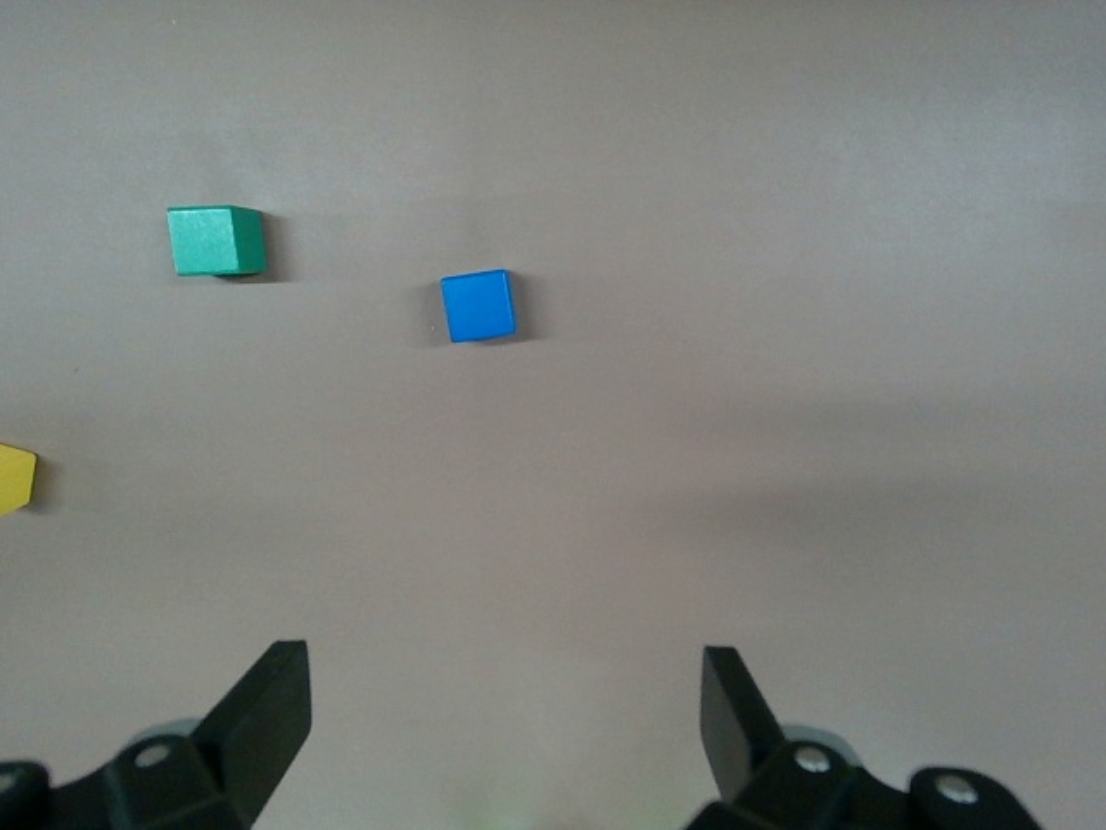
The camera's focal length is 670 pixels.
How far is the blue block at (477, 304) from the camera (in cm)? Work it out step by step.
Physical size: about 5.0 cm
Edges: (473, 273), (483, 340)
Apparent size = sqrt((483 - 473)^2 + (340 - 273)^2) = 68 px
Distance from the camera = focal length * physical size / apparent size = 670 * 5.0 / 68 = 49.3 cm
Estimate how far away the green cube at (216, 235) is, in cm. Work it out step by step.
Physical size: about 4.9 cm
Edges: (216, 206), (216, 274)
Apparent size = 274 - 206 = 68 px
Distance from the camera = focal length * physical size / apparent size = 670 * 4.9 / 68 = 48.3 cm
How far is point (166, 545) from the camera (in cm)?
59.4
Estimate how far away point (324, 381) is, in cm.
56.4
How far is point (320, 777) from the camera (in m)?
0.643
